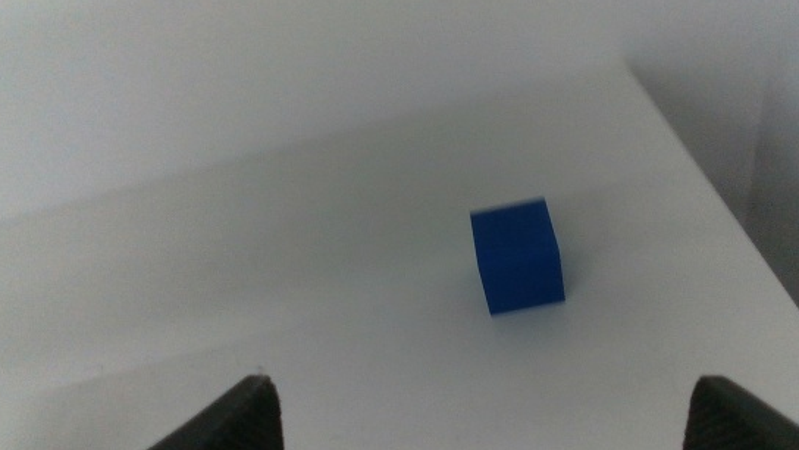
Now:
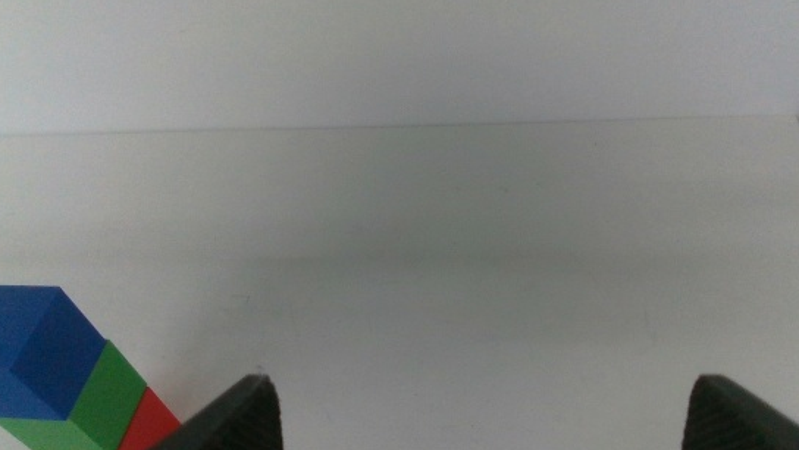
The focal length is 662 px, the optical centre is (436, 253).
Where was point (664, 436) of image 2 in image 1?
[548, 377]
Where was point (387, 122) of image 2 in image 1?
[220, 155]
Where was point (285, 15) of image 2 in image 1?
[75, 67]
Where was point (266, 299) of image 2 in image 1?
[115, 363]
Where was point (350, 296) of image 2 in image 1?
[206, 334]
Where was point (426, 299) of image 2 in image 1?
[287, 314]
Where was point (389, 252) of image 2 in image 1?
[242, 279]
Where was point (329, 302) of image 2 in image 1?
[184, 346]
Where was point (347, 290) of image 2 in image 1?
[202, 329]
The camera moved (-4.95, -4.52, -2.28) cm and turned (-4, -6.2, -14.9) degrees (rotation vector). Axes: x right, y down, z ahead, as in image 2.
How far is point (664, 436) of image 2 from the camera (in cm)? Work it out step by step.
In image 1: (548, 377)
Lens distortion: small
Without the rotation = (548, 377) rotated by (4, 6.2, 14.9) degrees = (590, 366)
Shift in x = 590 - 664 = -74 px
Pixels from centre = 590 - 436 = 154 px
Depth = (focal length * move right - pixels from centre * move ahead) / shift = (662 * (-4.95) - 154 * (-2.28)) / (-74) = (-3276.9 - (-351.12)) / (-74) = -2925.78 / (-74) = 39.5 cm
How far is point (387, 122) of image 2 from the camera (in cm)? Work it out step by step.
In image 1: (220, 155)
Lens distortion: small
Without the rotation = (220, 155) rotated by (4, 6.2, 14.9) degrees = (331, 68)
Shift in x = 331 - 387 = -56 px
Pixels from centre = 331 - 436 = -105 px
Depth = (focal length * move right - pixels from centre * move ahead) / shift = (662 * (-4.95) - (-105) * (-2.28)) / (-56) = (-3276.9 - 239.4) / (-56) = -3516.3 / (-56) = 62.8 cm
